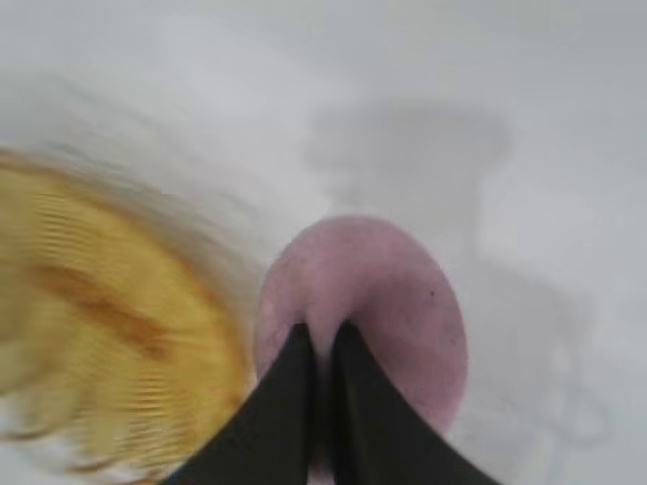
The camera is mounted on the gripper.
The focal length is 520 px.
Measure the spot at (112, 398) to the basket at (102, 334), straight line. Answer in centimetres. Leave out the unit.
3.1
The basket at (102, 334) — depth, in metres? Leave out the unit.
0.242
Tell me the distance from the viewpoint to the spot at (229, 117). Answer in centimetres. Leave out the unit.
23.6
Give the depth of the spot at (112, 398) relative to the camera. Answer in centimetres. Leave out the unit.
24.5
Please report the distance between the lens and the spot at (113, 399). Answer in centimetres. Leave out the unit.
24.5
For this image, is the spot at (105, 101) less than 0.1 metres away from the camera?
No
